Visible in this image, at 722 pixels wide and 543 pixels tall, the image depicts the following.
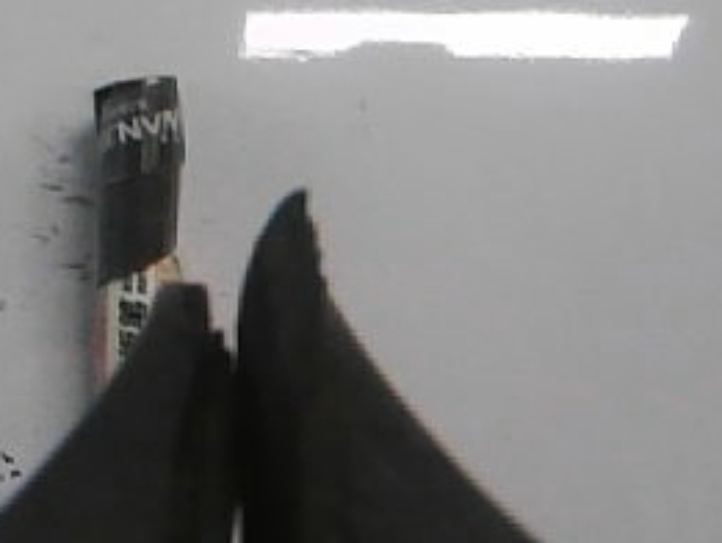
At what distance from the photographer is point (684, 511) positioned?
36.9 centimetres

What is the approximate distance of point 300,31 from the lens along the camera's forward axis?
0.34m

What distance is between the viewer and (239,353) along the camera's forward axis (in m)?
0.12

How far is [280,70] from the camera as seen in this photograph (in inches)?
13.43

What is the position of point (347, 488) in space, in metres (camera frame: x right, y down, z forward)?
(-0.001, 0.013, 0.087)

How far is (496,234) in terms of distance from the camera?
35.5 centimetres

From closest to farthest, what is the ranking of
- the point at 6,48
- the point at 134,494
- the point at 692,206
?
the point at 134,494, the point at 6,48, the point at 692,206

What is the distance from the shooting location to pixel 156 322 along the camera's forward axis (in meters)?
0.12

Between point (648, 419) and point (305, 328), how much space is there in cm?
27.2

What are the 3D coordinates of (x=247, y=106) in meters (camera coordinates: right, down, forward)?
(-0.029, -0.041, 0.341)

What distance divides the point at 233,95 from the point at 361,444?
0.838 feet

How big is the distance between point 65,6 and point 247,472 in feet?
0.80

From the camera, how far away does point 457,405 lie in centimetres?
35.8

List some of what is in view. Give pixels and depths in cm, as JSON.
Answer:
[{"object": "black-capped marker", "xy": [139, 175], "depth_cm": 31.0}]

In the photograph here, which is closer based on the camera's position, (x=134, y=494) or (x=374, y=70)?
(x=134, y=494)

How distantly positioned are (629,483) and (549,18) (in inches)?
4.74

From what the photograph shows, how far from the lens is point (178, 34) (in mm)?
336

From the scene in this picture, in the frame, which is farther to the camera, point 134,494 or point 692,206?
point 692,206
